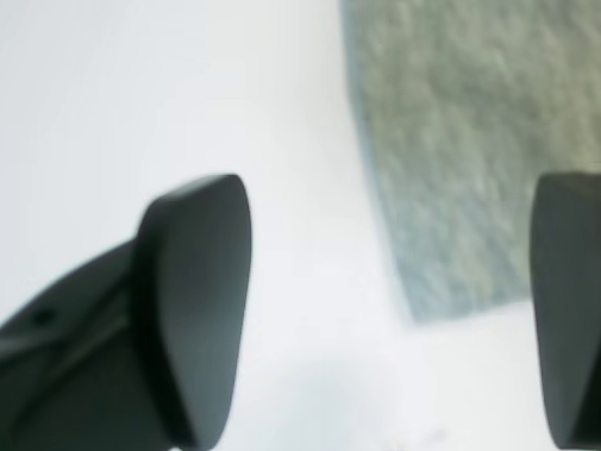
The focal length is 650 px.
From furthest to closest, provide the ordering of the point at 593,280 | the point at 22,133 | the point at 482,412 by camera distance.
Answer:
the point at 22,133, the point at 482,412, the point at 593,280

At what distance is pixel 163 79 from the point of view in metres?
0.248

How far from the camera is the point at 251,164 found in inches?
8.69

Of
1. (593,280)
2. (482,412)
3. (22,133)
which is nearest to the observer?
(593,280)

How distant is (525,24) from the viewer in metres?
0.190

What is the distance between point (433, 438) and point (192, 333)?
0.338 feet

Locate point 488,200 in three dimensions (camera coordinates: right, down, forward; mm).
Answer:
(54, -7, 181)

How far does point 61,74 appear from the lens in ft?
0.892

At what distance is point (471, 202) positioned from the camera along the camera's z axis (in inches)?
7.20

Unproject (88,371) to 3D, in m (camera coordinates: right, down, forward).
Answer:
(-0.024, 0.017, 0.079)

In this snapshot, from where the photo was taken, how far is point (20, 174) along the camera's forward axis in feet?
0.878

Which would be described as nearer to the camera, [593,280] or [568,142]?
[593,280]

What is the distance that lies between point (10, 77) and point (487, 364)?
0.223 metres

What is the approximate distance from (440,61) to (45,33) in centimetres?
16.7

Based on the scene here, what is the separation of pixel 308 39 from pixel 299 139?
0.117 ft

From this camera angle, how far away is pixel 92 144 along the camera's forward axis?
0.255m

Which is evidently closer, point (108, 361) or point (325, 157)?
point (108, 361)

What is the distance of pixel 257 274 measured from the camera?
0.685 feet

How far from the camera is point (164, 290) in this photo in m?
0.085

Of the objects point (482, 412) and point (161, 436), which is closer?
point (161, 436)

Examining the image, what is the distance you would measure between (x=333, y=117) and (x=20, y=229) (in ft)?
0.421

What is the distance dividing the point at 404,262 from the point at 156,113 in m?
0.111

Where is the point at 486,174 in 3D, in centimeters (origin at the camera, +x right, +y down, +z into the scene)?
(5.4, -1.5, 18.3)
